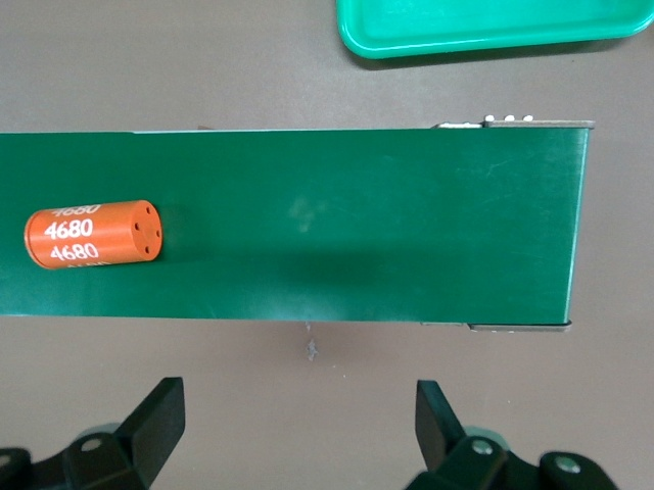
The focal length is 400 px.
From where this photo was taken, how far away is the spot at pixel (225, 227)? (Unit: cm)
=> 30.8
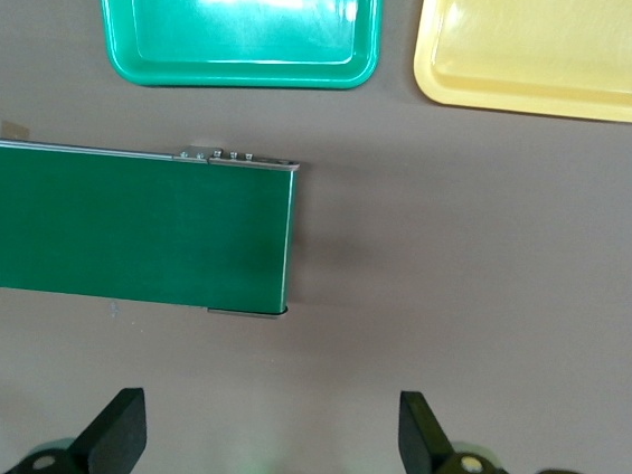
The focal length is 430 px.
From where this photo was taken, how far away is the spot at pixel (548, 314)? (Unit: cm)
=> 51.7
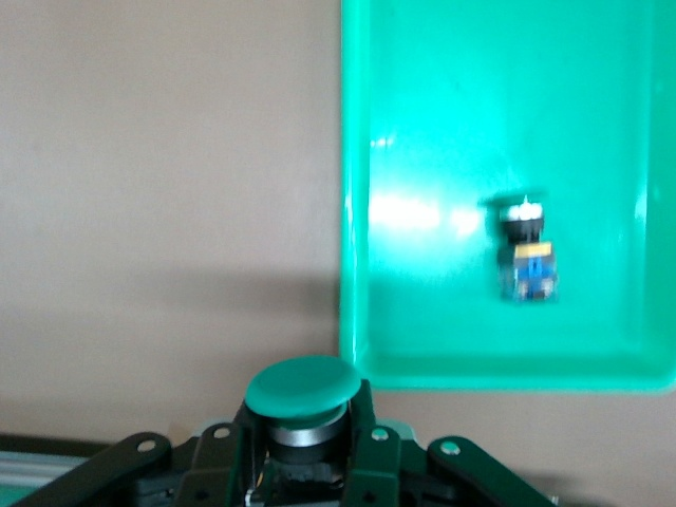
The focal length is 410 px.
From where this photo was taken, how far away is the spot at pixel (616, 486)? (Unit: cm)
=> 31.5
